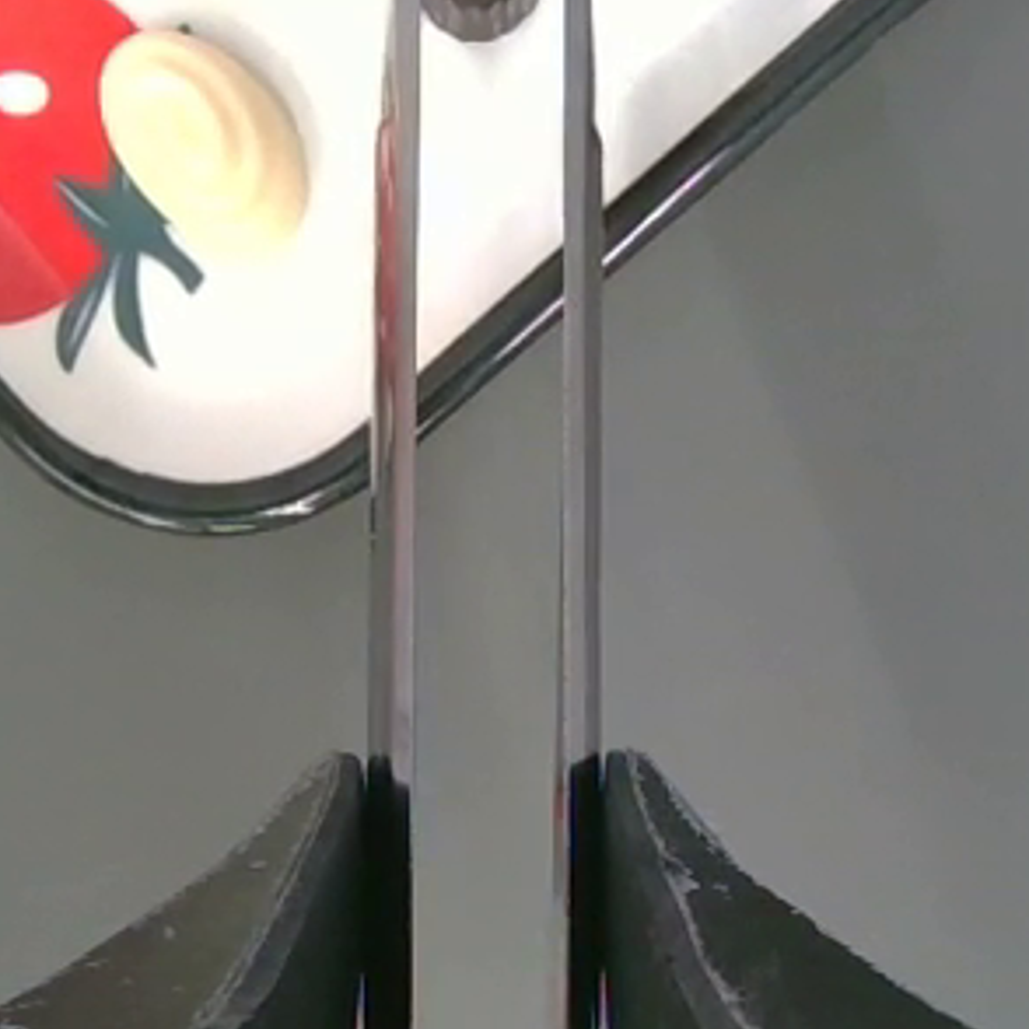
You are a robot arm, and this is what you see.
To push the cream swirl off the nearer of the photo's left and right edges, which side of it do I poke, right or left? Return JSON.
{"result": "right"}

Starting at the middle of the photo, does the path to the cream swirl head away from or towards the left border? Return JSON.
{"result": "towards"}

